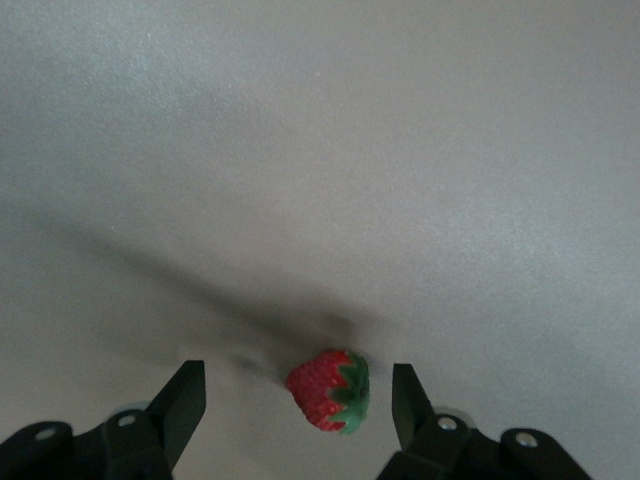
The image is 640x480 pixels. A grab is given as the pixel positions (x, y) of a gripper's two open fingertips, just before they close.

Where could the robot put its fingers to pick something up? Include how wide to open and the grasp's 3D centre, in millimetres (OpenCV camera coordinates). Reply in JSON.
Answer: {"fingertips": [[262, 385], [392, 372]], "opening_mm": 56, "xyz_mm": [2, 58, 167]}

